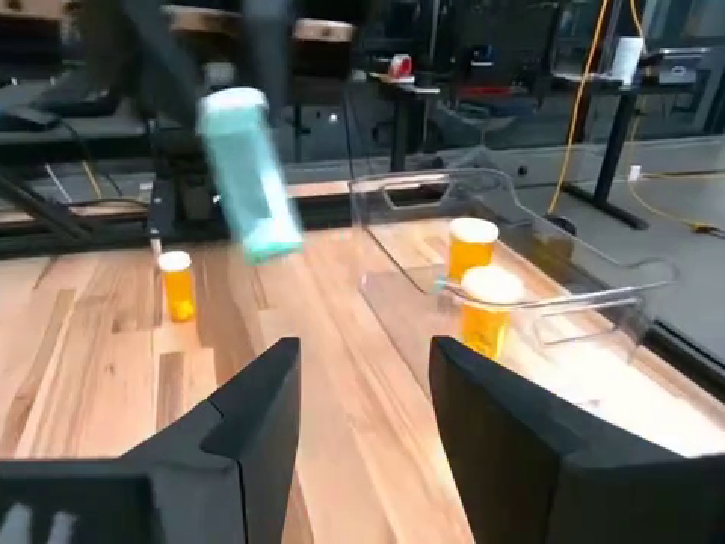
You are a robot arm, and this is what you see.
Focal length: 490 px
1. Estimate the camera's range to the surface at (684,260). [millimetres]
2578mm
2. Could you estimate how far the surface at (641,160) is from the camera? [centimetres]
400.7cm
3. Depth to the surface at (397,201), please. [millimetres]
548mm
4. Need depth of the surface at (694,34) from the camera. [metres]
4.350m
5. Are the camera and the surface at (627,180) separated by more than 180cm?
Yep
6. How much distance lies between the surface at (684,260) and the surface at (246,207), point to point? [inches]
115.0in
